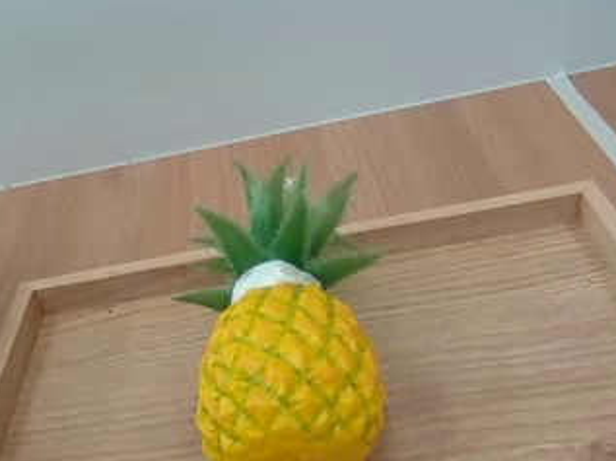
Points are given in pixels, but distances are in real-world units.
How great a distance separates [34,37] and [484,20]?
0.26 metres

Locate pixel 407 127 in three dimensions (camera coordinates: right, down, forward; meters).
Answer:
(0.057, -0.059, 0.450)

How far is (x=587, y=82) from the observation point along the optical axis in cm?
45.4

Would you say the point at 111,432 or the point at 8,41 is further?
the point at 8,41

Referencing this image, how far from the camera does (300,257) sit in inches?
10.37

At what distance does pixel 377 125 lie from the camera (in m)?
0.46

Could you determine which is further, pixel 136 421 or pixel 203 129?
pixel 203 129

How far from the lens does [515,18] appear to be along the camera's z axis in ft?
1.46

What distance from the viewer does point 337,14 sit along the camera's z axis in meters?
0.43

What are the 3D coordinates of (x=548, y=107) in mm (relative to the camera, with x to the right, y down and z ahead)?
(135, -68, 439)

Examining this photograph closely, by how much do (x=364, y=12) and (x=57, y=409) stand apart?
27.4cm

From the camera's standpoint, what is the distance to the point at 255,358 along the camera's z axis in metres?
0.21

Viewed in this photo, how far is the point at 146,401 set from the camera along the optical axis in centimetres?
28.4

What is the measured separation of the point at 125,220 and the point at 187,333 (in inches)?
4.99

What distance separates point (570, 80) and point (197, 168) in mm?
227

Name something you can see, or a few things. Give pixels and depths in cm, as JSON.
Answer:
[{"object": "pineapple", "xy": [288, 380], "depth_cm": 20.7}]

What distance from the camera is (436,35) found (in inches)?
17.62
